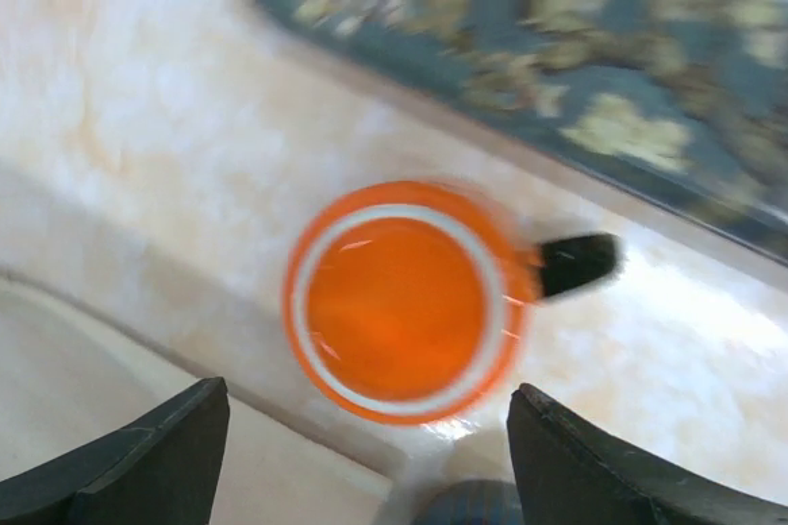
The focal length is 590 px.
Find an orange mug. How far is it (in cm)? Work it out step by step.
Location: (414, 280)
Edges: (353, 193), (512, 362)
Size in pixels = √((512 − 353)² + (362 − 193)²) = 232 px
True size ≈ 7.4 cm
Distance = focal length × true size ÷ size in pixels = 590 × 7.4 ÷ 232 = 18.8 cm
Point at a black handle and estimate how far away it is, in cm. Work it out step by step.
Location: (581, 257)
Edges: (574, 238), (582, 286)
Size in pixels = √((582 − 574)² + (286 − 238)²) = 49 px
True size ≈ 2.0 cm
Distance = focal length × true size ÷ size in pixels = 590 × 2.0 ÷ 49 = 24.1 cm
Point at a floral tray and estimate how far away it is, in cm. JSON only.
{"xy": [737, 104], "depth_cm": 21.9}
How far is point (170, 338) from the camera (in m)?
0.310
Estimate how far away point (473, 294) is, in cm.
18.1
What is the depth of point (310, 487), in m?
0.272
